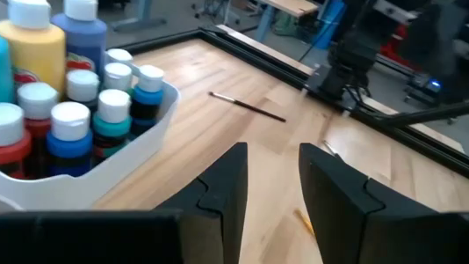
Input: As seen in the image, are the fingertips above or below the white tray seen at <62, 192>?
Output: Above.
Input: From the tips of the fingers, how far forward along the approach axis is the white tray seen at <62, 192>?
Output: 9.0 centimetres forward.
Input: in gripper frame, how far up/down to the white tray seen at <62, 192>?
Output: 8.4 centimetres down.
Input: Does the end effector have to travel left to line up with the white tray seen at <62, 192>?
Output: yes
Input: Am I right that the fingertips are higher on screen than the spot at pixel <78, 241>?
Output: Yes.
